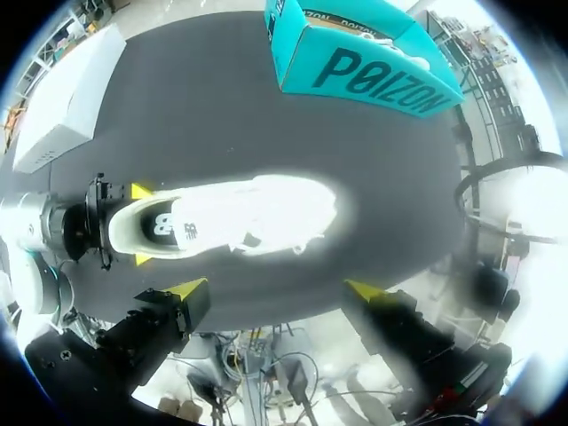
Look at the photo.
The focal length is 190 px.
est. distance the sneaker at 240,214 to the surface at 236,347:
102 centimetres
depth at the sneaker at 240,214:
18 centimetres
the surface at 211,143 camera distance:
26 centimetres
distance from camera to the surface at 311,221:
23 centimetres
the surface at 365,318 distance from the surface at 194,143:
30 centimetres
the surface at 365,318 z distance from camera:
8 centimetres
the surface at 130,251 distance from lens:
16 centimetres
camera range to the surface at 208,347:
79 centimetres
